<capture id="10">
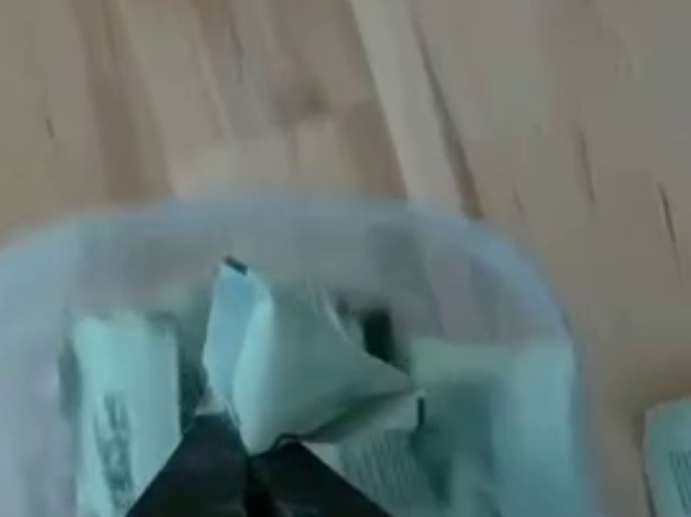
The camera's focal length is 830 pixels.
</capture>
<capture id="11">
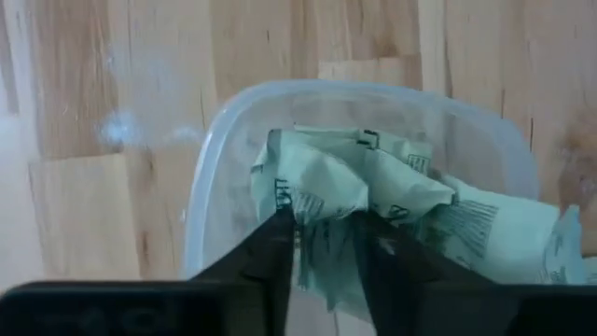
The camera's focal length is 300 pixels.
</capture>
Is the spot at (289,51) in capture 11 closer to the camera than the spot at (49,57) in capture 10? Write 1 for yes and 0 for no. 1
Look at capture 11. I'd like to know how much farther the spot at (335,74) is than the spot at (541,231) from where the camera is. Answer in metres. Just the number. 0.048
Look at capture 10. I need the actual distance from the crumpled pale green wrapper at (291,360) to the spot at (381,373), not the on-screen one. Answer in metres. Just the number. 0.019
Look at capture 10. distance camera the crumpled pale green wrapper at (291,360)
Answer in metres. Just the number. 0.107
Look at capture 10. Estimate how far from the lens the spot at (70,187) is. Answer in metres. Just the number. 0.159
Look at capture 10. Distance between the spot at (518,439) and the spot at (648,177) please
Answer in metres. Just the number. 0.065
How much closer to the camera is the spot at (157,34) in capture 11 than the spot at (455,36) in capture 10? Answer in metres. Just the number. 0.043
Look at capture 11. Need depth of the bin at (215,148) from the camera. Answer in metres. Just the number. 0.132
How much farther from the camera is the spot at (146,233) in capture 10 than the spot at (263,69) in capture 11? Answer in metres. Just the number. 0.030
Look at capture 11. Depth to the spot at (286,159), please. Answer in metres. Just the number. 0.098
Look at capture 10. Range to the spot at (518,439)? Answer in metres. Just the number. 0.134
